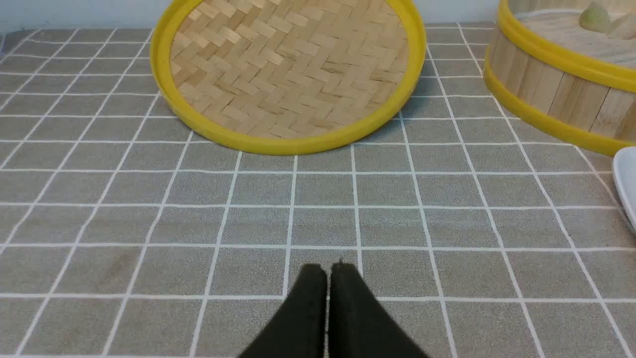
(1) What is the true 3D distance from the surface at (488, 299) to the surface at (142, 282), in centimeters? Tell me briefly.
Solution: Going straight from the surface at (488, 299) to the surface at (142, 282) covers 21 centimeters.
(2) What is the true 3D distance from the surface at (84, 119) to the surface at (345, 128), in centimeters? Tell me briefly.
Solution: Going straight from the surface at (84, 119) to the surface at (345, 128) covers 24 centimeters.
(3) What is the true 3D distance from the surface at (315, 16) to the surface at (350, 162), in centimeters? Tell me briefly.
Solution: Going straight from the surface at (315, 16) to the surface at (350, 162) covers 17 centimeters.
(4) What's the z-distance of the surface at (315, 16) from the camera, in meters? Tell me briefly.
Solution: In this image, the depth of the surface at (315, 16) is roughly 0.45 meters.
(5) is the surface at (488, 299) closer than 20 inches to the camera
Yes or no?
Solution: Yes
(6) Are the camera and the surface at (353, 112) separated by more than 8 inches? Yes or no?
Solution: Yes
